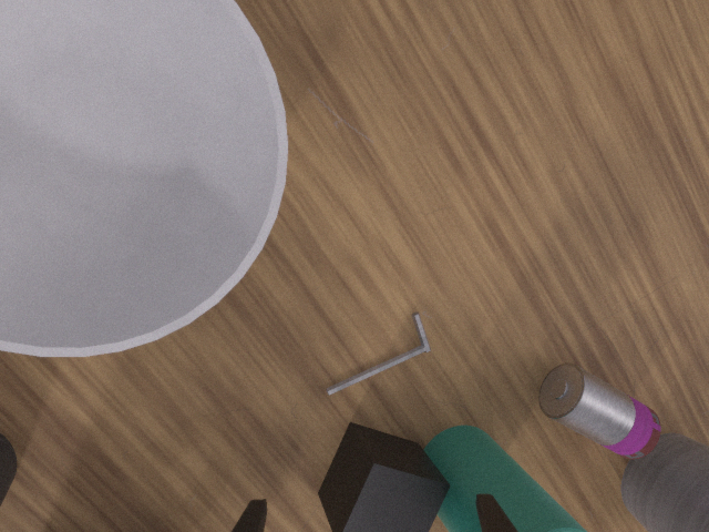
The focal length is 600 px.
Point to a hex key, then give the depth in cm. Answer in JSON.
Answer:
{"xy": [389, 362], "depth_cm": 25.0}

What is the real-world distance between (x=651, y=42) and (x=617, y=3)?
0.024 metres

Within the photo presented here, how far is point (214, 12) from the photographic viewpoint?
0.595 feet

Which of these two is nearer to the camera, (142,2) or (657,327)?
(142,2)

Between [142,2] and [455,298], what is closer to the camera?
[142,2]

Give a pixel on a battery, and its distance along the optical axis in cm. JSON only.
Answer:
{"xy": [598, 411], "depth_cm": 25.5}

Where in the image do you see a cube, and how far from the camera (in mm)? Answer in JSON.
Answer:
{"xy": [381, 484], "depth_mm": 224}

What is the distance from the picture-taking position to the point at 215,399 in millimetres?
235

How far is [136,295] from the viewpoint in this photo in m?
0.202

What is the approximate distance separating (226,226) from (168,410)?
0.261 feet

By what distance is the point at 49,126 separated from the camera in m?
0.197

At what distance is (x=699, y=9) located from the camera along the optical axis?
0.847 ft

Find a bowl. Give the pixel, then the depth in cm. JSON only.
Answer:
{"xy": [130, 167], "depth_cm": 20.6}

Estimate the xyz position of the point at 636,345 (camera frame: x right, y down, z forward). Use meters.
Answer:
(0.135, 0.038, 0.286)

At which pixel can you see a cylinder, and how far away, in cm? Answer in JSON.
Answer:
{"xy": [495, 476], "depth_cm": 22.8}

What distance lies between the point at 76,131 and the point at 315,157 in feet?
0.270

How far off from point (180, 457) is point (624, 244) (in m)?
0.213

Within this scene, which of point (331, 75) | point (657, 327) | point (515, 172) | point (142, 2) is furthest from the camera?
point (657, 327)

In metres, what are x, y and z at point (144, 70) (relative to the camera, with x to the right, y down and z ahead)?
(-0.070, -0.066, 0.201)

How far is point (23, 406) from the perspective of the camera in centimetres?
21.7

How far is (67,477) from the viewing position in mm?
226

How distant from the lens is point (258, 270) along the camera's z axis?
230mm
